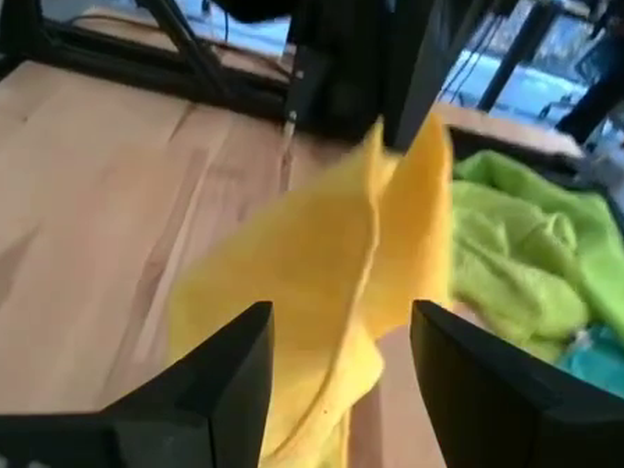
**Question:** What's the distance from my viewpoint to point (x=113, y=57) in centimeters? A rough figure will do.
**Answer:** 52 cm

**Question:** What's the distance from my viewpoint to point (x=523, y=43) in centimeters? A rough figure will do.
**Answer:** 235 cm

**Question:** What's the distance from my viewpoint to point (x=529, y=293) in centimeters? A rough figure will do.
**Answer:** 40 cm

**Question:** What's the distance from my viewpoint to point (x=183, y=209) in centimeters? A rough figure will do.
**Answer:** 40 cm

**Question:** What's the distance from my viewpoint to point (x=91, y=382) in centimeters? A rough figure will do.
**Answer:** 28 cm

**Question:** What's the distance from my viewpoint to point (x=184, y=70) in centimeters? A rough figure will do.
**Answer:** 53 cm

